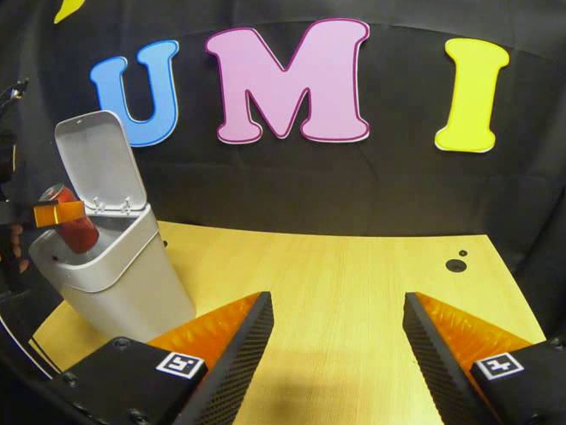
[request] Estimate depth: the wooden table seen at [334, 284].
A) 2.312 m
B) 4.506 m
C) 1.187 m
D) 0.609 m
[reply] D
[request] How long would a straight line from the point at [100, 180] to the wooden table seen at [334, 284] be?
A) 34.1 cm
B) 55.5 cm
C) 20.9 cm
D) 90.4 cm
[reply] B
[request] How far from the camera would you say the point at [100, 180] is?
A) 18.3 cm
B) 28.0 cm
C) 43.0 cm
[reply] C
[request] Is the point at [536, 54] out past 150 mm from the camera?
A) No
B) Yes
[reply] B
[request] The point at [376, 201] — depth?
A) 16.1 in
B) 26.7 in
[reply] B
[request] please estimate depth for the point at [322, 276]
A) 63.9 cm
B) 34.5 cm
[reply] A
